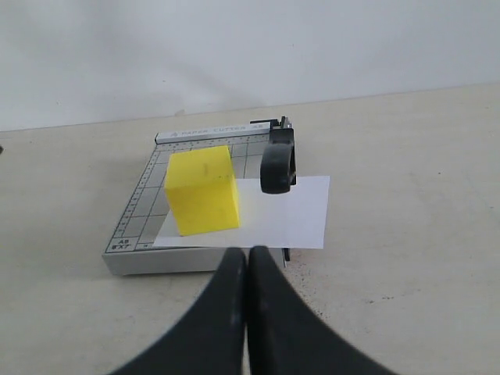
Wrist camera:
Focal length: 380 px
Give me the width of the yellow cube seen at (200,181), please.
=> 6.4 centimetres
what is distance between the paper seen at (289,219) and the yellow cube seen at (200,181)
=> 9.6 centimetres
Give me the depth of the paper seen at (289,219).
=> 37.6 centimetres
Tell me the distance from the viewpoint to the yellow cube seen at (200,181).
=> 34.6 centimetres
